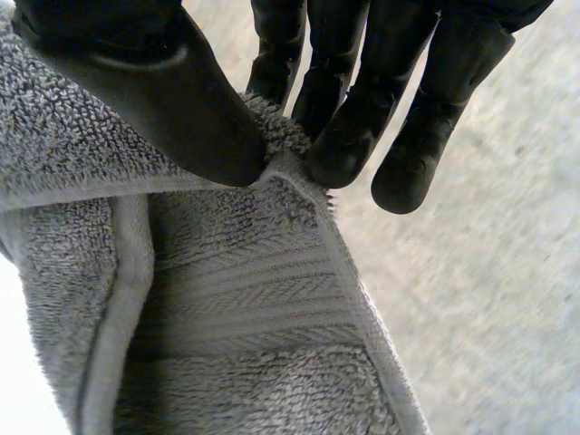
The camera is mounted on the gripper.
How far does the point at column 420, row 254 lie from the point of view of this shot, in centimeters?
The point at column 420, row 254 sits about 61.2 centimeters away.
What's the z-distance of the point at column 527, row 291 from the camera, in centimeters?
56.7 centimeters from the camera.
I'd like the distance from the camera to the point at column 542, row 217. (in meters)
0.560 meters from the camera.
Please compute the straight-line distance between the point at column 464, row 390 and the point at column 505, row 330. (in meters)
It's about 0.122 meters.
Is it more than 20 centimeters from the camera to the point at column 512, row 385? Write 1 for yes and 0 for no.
1
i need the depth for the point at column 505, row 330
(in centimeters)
It's roughly 57.7 centimeters from the lens.
